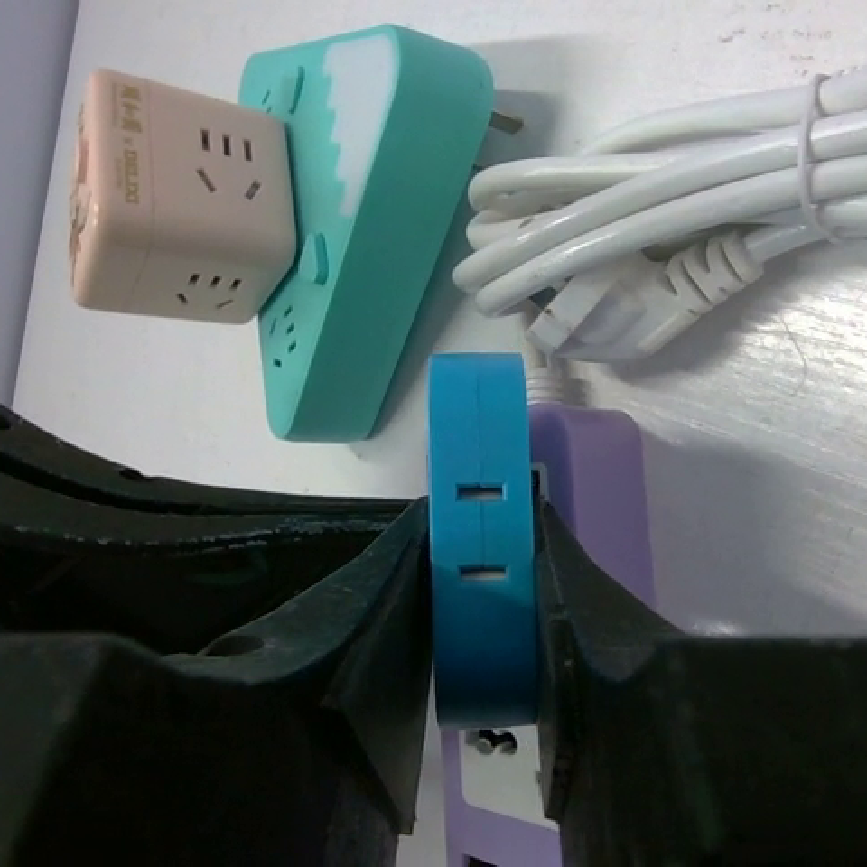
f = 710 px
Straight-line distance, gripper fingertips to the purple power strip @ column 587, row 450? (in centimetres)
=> 2.6 centimeters
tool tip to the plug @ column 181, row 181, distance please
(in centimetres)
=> 11.3 centimeters
